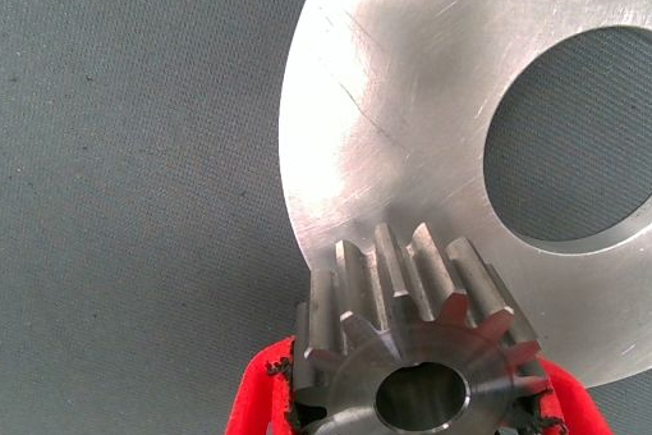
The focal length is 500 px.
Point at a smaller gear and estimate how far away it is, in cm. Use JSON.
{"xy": [414, 347], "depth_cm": 7.6}
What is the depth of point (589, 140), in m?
0.119
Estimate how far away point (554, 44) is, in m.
0.105
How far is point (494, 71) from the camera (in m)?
0.103
